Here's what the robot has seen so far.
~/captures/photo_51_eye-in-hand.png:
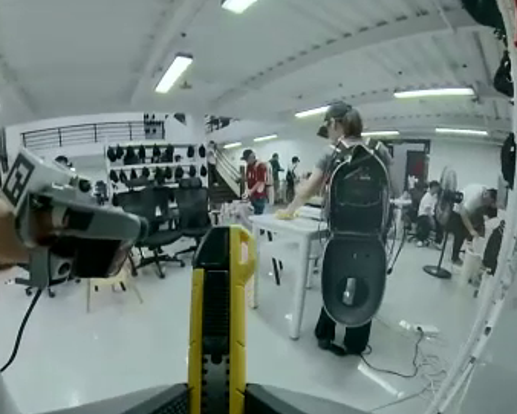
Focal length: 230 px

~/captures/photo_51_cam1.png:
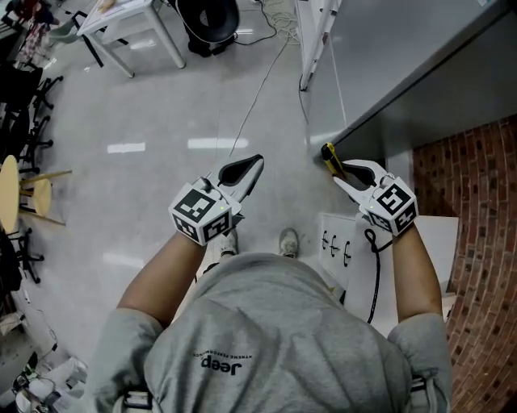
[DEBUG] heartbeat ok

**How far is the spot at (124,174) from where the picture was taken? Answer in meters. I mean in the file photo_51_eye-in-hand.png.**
3.95

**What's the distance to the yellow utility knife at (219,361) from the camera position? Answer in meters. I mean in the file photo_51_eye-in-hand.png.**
0.08

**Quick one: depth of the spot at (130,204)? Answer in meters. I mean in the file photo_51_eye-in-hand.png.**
2.65

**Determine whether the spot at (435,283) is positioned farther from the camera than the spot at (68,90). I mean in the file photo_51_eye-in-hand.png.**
nope

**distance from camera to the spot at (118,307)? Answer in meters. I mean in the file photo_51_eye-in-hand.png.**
1.72

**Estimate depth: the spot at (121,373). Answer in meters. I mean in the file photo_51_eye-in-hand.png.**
0.97

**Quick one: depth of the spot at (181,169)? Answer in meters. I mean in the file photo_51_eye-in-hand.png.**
4.58

